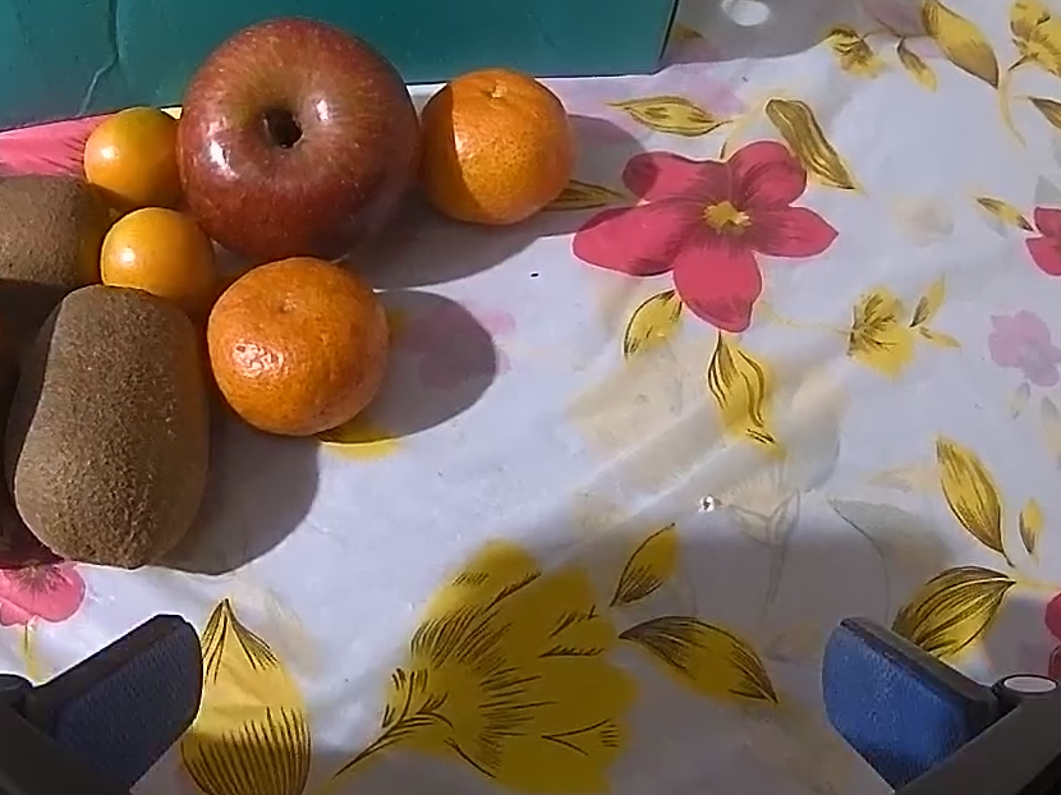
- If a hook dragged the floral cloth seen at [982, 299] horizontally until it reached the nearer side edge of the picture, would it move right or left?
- right
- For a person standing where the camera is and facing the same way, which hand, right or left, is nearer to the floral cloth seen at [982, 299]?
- right
